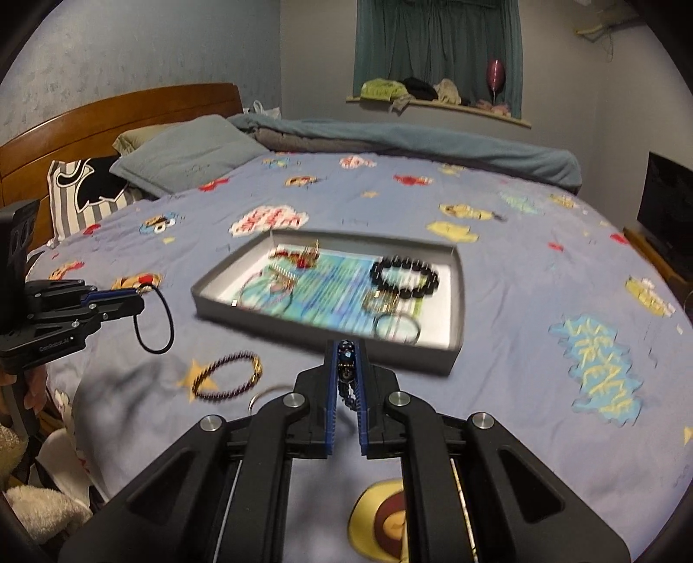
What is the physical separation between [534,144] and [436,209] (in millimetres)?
2047

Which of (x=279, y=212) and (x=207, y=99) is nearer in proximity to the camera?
(x=279, y=212)

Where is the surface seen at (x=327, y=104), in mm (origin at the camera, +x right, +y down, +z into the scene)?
(-145, -1635, 2030)

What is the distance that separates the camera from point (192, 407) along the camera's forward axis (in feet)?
0.642

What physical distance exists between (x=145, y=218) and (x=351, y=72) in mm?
2146

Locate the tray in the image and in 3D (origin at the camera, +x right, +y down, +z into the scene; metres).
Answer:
[453, 350], at (0.087, 0.053, 0.194)

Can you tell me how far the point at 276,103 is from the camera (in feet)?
6.577

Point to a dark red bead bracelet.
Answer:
(227, 375)

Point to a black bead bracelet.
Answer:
(404,277)

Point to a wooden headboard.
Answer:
(108, 112)

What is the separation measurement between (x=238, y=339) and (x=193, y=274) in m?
0.186

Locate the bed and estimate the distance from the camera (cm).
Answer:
(153, 320), 28.0 cm

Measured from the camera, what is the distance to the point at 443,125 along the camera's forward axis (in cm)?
185.1

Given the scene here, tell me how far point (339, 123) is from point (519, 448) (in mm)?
1407

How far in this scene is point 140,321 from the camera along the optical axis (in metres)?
0.274

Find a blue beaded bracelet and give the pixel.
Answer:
(347, 360)

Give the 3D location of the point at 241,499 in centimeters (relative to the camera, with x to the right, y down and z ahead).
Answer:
(-2.0, 4.3, 3.7)

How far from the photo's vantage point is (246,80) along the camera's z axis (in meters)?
1.552

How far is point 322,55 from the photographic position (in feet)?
5.701

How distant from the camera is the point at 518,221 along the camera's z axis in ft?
1.659

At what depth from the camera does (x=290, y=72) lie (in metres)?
1.911

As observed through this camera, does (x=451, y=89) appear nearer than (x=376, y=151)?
No

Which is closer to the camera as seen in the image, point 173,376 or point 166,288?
point 173,376
